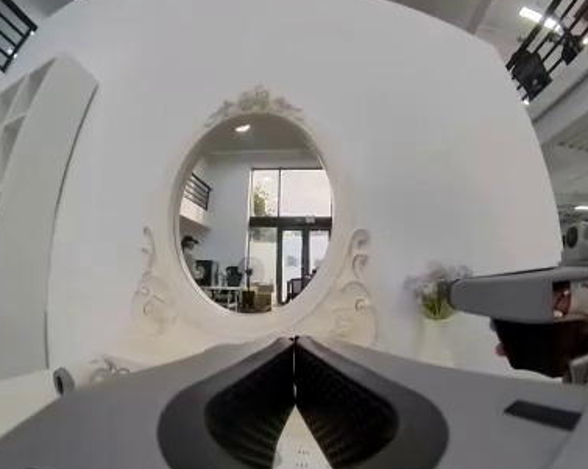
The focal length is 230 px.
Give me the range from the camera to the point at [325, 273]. Somewhere near 561 millimetres.
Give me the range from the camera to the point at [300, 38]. Somewhere near 745 millimetres.
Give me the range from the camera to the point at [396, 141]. Somewhere near 637 millimetres.
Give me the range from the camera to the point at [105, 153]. Somewhere near 723 millimetres.
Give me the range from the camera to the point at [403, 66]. Somewhere near 687 millimetres.
